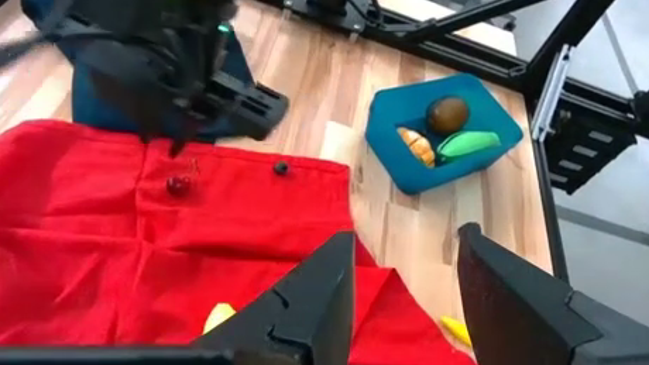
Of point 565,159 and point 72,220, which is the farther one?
point 565,159

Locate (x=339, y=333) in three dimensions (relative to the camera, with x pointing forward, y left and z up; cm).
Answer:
(8.0, -0.3, -2.6)

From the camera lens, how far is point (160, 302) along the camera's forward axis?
41.2 centimetres

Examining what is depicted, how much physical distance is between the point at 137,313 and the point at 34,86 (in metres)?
0.289

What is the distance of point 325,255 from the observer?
9.1 centimetres

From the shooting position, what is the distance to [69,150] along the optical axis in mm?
484

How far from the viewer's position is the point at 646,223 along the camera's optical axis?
198.7cm

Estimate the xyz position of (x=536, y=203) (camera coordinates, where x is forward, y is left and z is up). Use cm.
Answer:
(61.1, -29.7, -3.0)

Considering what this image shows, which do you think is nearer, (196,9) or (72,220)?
(196,9)

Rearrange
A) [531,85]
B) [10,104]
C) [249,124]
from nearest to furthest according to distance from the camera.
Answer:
1. [249,124]
2. [10,104]
3. [531,85]

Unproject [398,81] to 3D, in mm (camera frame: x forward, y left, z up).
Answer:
(689, -114, 155)

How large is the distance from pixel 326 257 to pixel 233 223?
0.388m

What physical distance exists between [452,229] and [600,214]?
5.816ft

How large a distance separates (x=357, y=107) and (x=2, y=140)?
15.48 inches

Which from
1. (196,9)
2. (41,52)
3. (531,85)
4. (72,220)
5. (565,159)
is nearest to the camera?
(196,9)

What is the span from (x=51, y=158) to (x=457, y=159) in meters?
0.426

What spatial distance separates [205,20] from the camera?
0.287 m

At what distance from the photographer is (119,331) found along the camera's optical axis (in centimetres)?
39.6

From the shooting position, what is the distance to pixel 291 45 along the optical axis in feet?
2.209

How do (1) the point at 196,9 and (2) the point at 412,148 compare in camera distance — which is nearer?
(1) the point at 196,9

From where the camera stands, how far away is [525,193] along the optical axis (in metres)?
0.617

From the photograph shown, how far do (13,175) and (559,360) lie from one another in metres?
0.496

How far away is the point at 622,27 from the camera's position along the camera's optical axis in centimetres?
313.1
